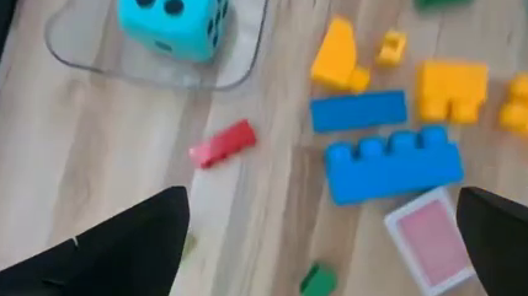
In the pointing direction, the distance still to close between the jaws and the small green brick seen at (318, 285) is 20.5 cm.
In the pointing direction, the distance still to close between the jaws and the blue brick seen at (410, 163) is 26.0 cm.
To line up on the small green brick seen at (318, 285), the camera view shows the gripper should go down.
To reach the blue brick seen at (410, 163), the hand has to go right.
